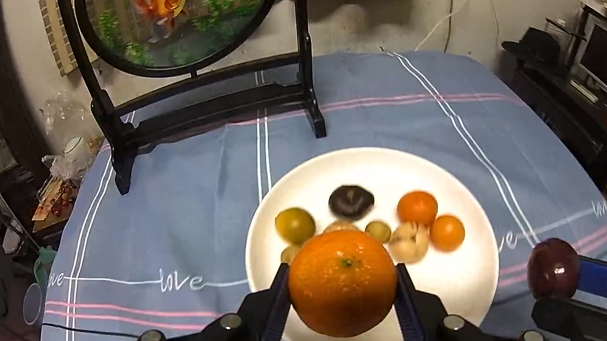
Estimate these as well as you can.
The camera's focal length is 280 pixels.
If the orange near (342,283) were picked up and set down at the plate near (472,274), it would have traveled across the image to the right.
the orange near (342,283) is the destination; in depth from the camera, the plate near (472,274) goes closer
